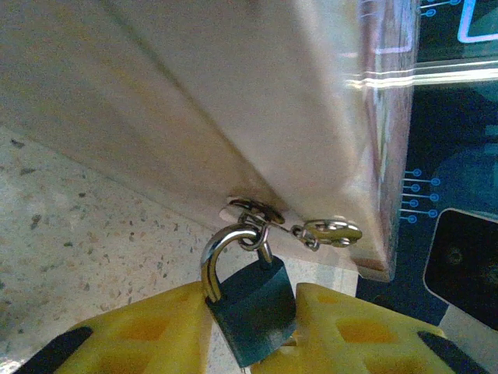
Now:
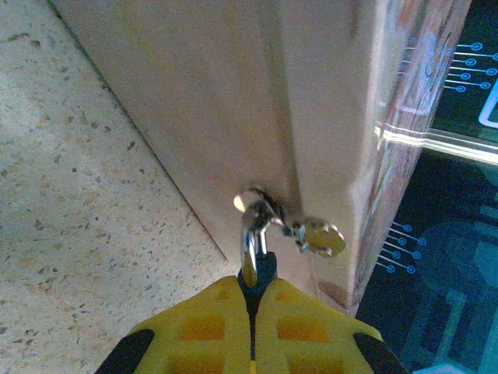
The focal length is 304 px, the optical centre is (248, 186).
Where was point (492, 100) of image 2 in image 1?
[466, 14]
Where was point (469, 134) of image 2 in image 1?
[453, 57]
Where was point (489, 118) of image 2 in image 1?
[468, 34]
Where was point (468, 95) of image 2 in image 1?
[441, 17]
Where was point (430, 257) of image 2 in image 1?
[448, 195]
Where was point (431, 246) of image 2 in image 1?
[446, 184]
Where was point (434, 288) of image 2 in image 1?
hidden
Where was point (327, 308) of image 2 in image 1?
on the gripper
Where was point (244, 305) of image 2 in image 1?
on the gripper
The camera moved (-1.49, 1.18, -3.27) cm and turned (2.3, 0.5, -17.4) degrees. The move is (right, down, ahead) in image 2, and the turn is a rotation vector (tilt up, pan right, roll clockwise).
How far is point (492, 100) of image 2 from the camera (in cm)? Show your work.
Same point in image 1: (466, 14)
Lens distortion: small
With the camera's turn undone = (466, 14) rotated by (-2.3, -0.5, 17.4) degrees = (497, 101)
Parallax in x = 497 - 492 = 5 px, too small to triangulate
Estimated depth ≈ 63.3 cm
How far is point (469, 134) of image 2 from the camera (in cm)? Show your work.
Same point in image 1: (453, 57)
Lens distortion: small
With the camera's turn undone = (453, 57) rotated by (-2.3, -0.5, 17.4) degrees = (474, 137)
Parallax in x = 474 - 469 = 5 px, too small to triangulate
Estimated depth ≈ 74.3 cm
